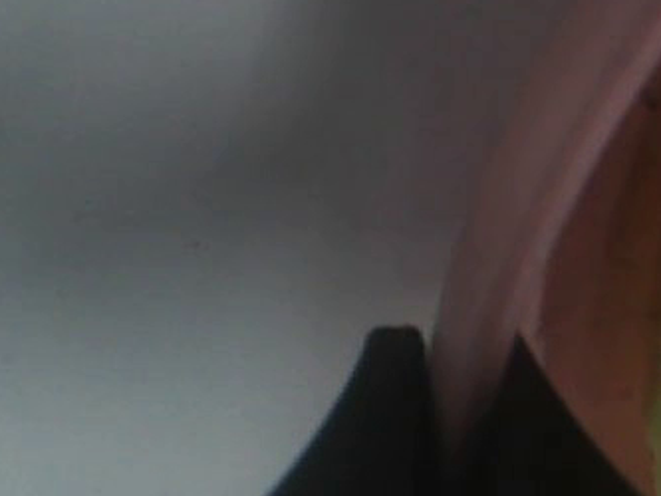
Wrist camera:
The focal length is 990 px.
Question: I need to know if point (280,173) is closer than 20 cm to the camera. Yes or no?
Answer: Yes

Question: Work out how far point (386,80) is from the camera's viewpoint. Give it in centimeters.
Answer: Around 13.4 cm

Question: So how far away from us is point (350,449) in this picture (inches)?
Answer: Around 3.5 in

